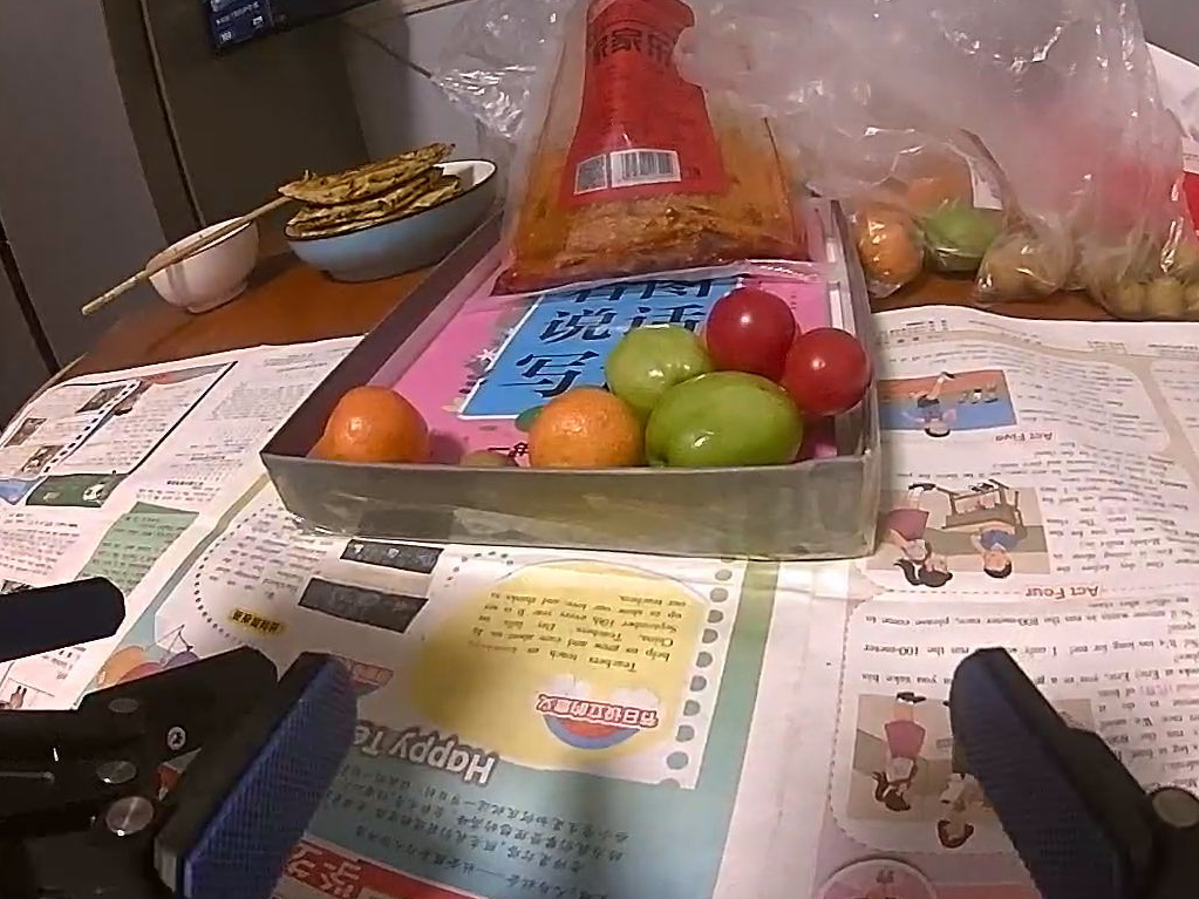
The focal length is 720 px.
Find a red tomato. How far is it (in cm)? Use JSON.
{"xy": [824, 373], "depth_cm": 22.5}
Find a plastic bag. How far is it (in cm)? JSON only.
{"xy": [641, 171], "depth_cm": 37.8}
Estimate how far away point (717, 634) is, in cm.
21.1
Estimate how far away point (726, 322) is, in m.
0.249
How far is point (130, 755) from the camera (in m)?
0.093
